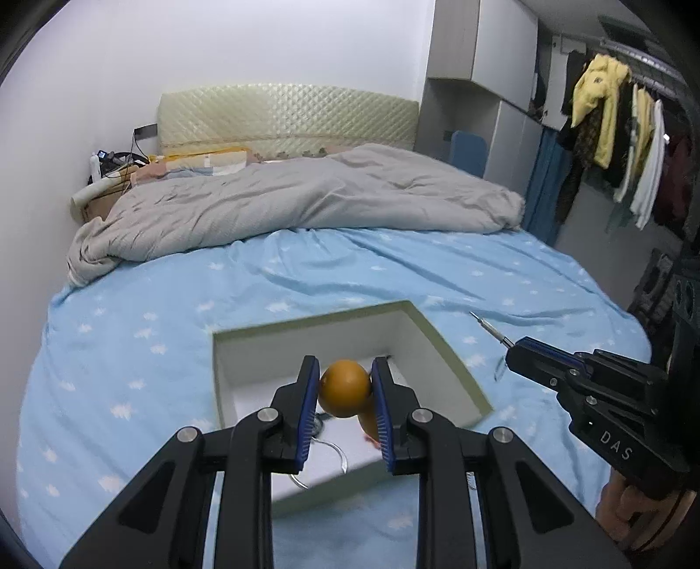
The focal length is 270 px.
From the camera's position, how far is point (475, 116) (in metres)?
1.55

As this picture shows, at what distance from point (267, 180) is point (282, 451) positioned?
101.0 centimetres

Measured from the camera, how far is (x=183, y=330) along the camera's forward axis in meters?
0.39

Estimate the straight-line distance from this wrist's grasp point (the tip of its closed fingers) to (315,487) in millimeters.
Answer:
108

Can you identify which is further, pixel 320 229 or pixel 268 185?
pixel 268 185

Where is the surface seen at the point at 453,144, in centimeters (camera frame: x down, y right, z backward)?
(-95.7, 70.0, -144.1)

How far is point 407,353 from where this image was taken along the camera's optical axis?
1.172 ft

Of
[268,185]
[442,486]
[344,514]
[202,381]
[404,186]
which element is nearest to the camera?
[442,486]

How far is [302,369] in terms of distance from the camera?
0.11 m

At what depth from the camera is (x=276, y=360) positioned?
31.2 centimetres

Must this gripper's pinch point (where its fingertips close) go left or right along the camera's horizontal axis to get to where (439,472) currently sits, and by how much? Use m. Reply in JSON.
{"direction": "right", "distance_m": 0.025}

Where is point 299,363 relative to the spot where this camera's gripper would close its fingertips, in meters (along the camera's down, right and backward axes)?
(0.054, -0.057, -0.204)

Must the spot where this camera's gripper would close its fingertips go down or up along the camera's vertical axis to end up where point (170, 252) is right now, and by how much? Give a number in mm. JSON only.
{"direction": "up", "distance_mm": 133}

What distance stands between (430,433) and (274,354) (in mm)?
261

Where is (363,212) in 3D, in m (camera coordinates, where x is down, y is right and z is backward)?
(-0.221, 0.052, -0.707)

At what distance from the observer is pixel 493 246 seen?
0.78 metres

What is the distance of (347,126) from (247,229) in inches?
52.54

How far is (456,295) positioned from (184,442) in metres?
0.56

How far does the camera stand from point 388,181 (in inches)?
41.39

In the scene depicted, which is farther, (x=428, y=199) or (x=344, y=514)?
(x=428, y=199)

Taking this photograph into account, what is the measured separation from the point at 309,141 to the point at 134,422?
1.71 m

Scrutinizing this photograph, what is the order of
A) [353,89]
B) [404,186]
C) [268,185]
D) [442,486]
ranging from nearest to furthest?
1. [442,486]
2. [268,185]
3. [404,186]
4. [353,89]

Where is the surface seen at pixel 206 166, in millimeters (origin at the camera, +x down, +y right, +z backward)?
(-622, -674, -1097)

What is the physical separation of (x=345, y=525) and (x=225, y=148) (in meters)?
1.72

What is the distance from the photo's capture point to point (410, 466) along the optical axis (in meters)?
0.07

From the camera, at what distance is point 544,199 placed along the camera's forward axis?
180.4 cm
